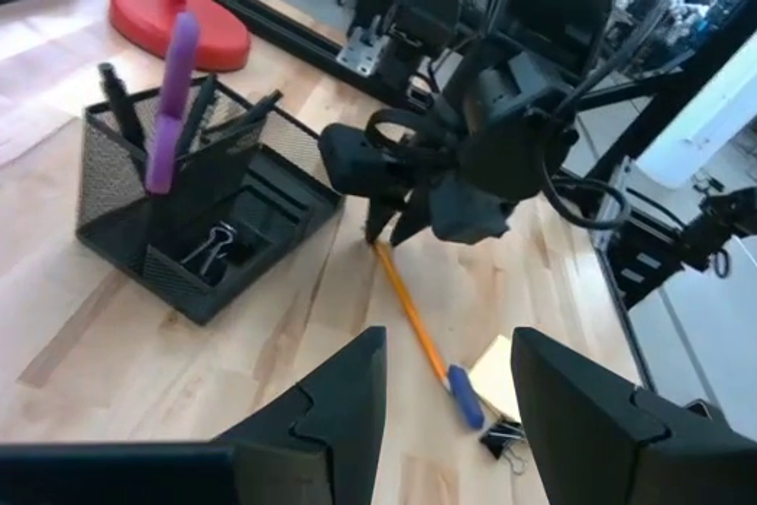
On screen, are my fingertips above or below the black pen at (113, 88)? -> below
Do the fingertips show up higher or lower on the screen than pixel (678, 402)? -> higher
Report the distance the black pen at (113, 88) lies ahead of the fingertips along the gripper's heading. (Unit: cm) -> 15.6
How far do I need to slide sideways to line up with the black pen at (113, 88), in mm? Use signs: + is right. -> -161
